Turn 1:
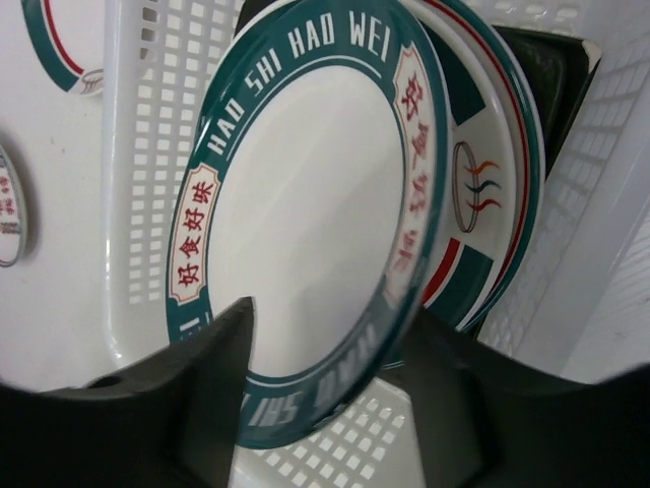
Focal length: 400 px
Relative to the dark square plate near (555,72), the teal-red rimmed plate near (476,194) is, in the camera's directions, 0.037 meters to the left, 0.053 meters down and 0.009 meters back.
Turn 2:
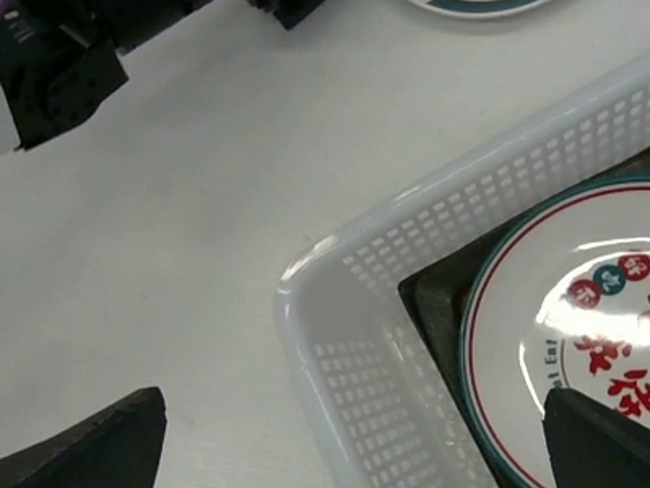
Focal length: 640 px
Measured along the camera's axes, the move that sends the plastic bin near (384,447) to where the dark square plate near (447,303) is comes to 0.042 meters to the right, 0.087 meters up and 0.029 meters forward.
